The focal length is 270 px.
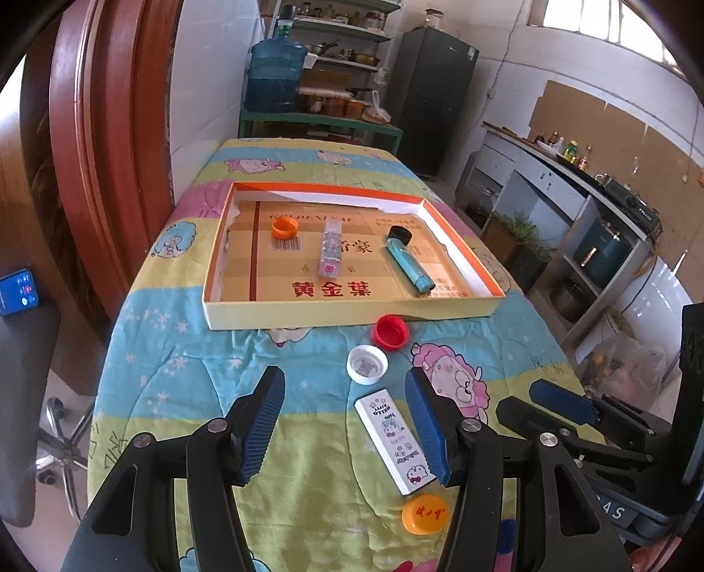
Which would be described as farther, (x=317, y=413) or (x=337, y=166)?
(x=337, y=166)

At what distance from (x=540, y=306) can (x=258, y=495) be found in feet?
4.811

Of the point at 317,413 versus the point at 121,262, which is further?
the point at 121,262

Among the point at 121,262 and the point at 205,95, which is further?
the point at 205,95

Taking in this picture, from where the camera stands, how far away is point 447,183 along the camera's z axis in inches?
93.18

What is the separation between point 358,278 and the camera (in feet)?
0.922

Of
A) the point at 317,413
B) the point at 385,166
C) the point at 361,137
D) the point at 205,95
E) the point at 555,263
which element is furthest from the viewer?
the point at 361,137

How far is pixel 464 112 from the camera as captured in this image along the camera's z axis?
1.949 m

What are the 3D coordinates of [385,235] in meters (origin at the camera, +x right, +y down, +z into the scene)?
(0.050, -0.087, 0.351)

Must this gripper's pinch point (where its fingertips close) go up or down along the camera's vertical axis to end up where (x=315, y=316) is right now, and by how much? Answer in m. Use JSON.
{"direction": "up", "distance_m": 0.023}

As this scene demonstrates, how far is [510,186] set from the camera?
4.142 feet

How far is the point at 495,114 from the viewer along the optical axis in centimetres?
166.8

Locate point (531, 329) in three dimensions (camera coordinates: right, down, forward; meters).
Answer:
(0.238, 0.037, 0.292)

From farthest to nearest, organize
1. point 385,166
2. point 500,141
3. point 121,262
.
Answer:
point 500,141 → point 385,166 → point 121,262

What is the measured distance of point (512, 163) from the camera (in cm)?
117.5

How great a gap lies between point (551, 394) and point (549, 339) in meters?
0.190

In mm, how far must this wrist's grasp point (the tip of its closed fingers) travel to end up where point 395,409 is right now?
73

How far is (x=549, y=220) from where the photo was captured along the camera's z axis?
1.258 m

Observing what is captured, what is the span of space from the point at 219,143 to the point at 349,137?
1531 millimetres

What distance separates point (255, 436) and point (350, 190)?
14.39 inches

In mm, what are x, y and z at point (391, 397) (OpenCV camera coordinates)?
(34, 73, 196)

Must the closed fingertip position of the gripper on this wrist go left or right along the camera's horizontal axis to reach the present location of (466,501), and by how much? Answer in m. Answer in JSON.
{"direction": "right", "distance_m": 0.028}

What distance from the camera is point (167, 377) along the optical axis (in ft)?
0.537

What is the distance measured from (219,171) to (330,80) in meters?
1.075

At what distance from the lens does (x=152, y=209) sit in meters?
0.262

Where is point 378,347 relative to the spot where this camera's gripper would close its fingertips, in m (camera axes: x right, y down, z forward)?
(0.026, 0.004, 0.096)

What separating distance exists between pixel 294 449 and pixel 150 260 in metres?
0.245
